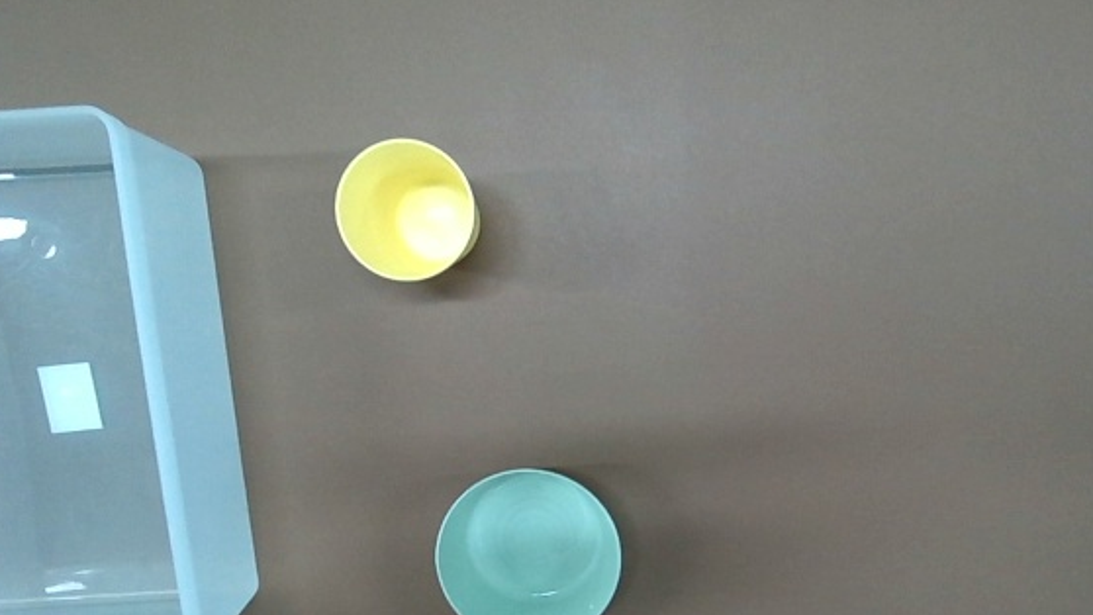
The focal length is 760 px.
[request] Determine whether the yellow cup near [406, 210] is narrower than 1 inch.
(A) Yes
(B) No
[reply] B
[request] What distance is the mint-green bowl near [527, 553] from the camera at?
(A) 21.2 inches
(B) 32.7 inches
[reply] A
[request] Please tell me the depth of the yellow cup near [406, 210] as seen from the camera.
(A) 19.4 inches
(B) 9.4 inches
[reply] A
